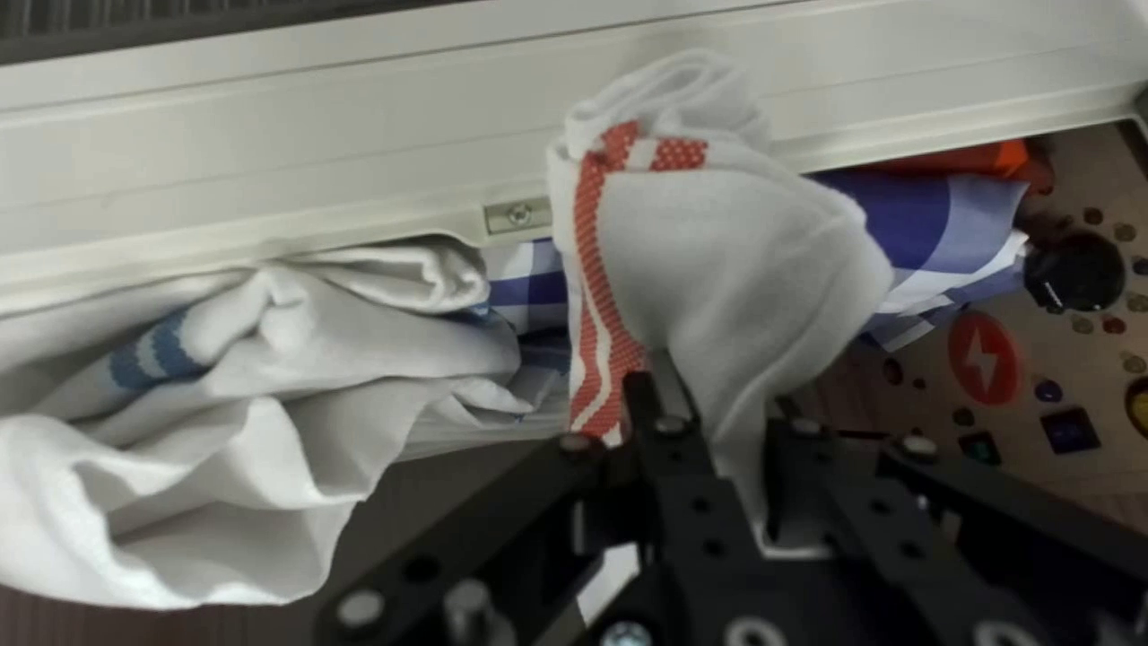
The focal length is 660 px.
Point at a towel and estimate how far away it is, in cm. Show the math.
Location: (221, 393)
Opposite edges: (235, 271), (293, 599)
Span in the image = √((293 - 235)² + (599 - 271)²) = 333 px
Real span ≈ 9.8 cm
Depth = focal length · real span / span in the image = 660 · 9.8 / 333 = 19.4 cm
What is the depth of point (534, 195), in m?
0.181
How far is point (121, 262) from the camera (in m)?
0.172
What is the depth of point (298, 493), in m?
0.204
